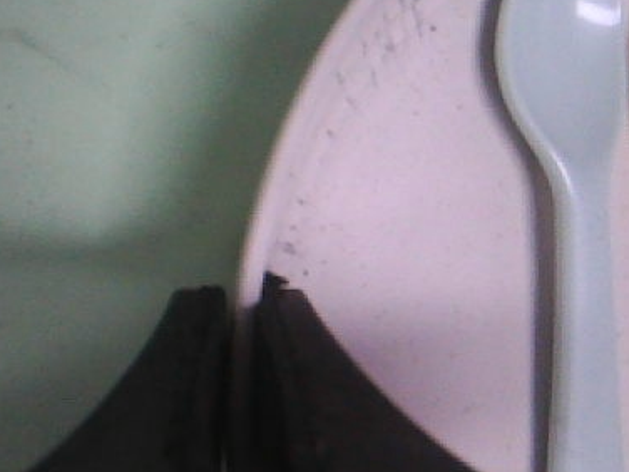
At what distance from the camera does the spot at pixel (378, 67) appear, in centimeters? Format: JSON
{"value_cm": 15.7}
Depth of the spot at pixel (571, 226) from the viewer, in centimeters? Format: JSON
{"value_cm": 17.8}
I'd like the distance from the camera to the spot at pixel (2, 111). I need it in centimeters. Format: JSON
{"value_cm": 13.2}
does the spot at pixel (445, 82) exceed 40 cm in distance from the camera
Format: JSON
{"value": false}
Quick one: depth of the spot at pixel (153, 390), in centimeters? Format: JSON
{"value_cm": 9.0}
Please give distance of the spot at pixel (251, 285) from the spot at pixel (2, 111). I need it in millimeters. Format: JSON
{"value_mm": 52}
